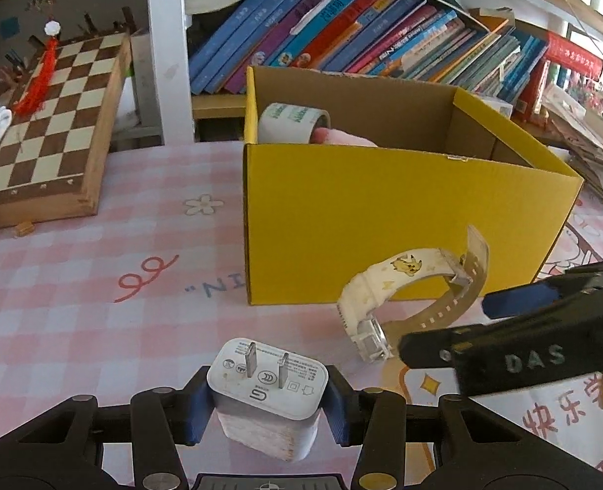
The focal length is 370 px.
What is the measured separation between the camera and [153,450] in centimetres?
6.3

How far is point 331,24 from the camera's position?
0.47 m

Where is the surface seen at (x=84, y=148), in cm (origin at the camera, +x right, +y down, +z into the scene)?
(-20.6, -10.0, 30.4)

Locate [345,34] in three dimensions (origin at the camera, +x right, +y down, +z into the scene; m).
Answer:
(0.069, -0.310, 0.478)

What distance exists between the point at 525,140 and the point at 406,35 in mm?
318

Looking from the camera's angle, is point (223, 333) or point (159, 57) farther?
point (159, 57)

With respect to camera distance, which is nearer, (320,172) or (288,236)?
(320,172)

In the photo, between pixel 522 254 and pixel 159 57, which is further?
pixel 159 57

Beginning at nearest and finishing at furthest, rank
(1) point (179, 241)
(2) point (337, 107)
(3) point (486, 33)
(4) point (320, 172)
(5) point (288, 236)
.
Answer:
(4) point (320, 172) < (5) point (288, 236) < (1) point (179, 241) < (2) point (337, 107) < (3) point (486, 33)

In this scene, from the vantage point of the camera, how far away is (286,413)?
0.11m

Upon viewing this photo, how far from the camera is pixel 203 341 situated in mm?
222

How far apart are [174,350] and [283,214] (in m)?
0.11

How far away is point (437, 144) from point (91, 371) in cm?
41.4

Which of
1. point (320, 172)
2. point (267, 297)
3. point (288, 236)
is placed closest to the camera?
point (320, 172)

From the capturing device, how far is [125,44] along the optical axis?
398 millimetres

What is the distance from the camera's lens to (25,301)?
230 millimetres

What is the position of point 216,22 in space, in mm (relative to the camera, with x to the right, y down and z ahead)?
(-115, -327, 457)

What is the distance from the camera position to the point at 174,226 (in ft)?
1.03

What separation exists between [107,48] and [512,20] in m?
0.72

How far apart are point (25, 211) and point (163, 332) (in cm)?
21.2

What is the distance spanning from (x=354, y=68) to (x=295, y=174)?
16.24 inches

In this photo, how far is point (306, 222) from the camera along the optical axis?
0.21 meters

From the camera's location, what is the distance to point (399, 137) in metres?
0.40
